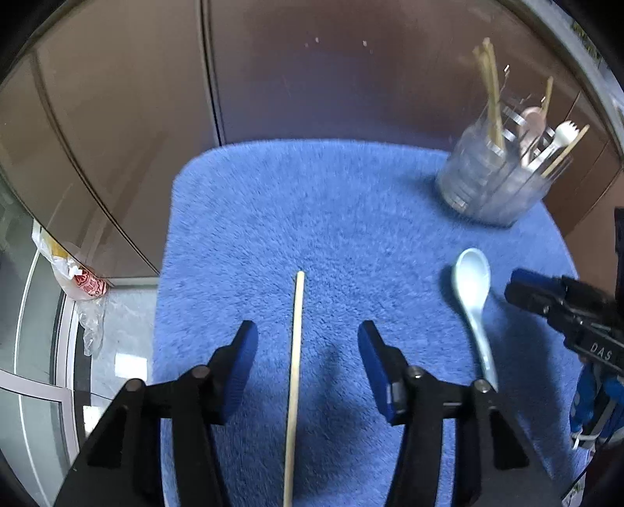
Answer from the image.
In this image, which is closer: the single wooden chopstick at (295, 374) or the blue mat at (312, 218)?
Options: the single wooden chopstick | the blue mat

the single wooden chopstick

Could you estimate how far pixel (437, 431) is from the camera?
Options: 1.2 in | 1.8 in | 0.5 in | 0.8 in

1.8 in

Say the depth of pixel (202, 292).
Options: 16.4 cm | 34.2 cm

16.4 cm

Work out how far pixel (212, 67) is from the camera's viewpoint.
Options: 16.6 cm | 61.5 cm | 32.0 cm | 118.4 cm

16.6 cm

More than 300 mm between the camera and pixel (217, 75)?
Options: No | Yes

No

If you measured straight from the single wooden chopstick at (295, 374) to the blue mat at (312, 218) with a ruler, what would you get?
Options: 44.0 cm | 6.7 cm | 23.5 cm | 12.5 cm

12.5 cm

